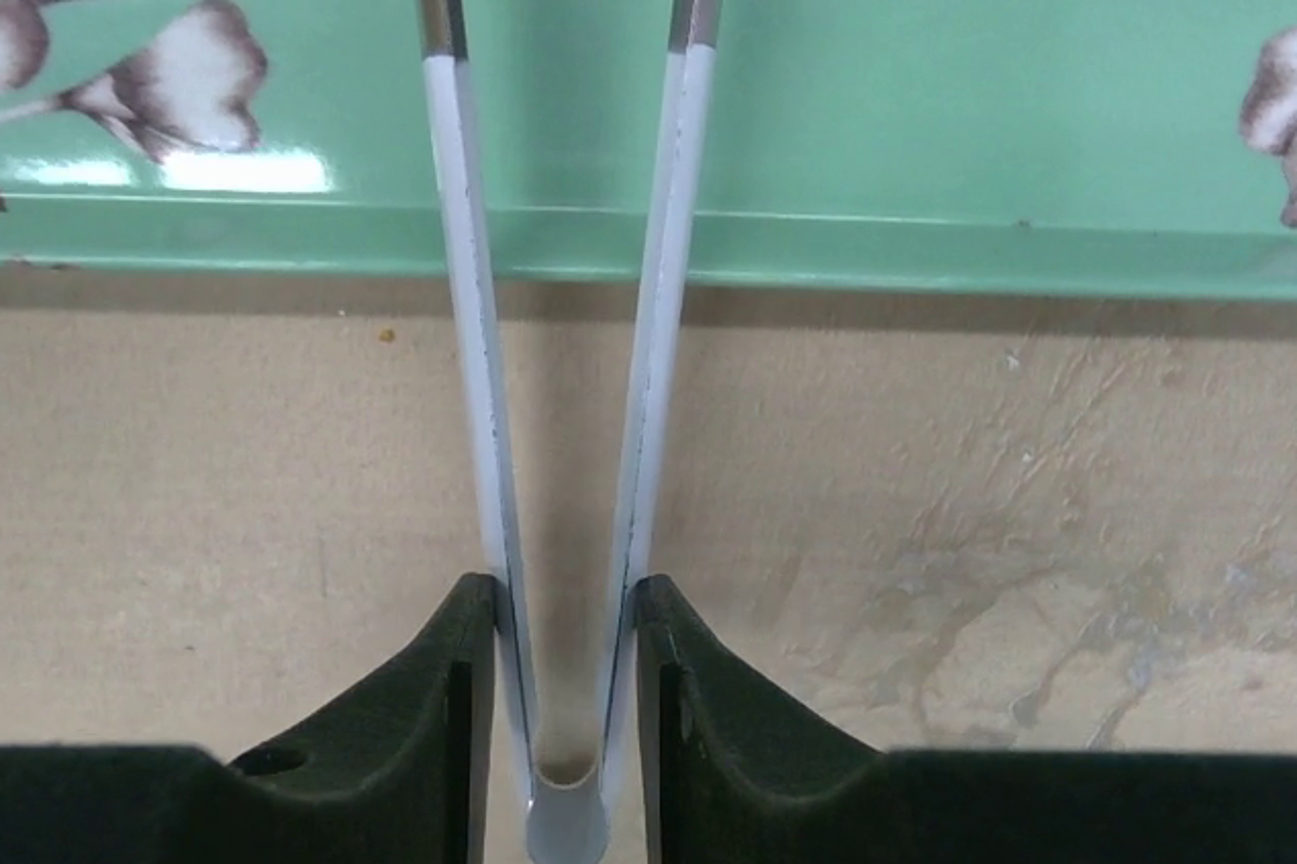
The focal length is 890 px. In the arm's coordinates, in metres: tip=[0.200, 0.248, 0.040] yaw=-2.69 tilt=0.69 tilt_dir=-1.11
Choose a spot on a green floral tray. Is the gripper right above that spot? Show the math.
Green floral tray: pixel (1124, 148)
Going straight down, the gripper lands at: (571, 551)
Offset right in the image ≈ 0.099 m
Offset up in the image ≈ 0.076 m
Image right, in the arm's axes = (cos(yaw), sin(yaw)) = (cos(-2.69), sin(-2.69)) = (-0.900, -0.436)
Image up, in the arm's axes = (-sin(yaw), cos(yaw)) = (0.436, -0.900)
Move = offset right × image right + offset up × image up = 0.099 × (-0.900, -0.436) + 0.076 × (0.436, -0.900) = (-0.056, -0.112) m
Target = tip + move = (0.200, 0.248) + (-0.056, -0.112) = (0.144, 0.136) m
Distance to move = √((-0.056)² + (-0.112)²) = 0.125 m
Lined up (within 0.02 m)? 0.125 ≥ 0.02, so no
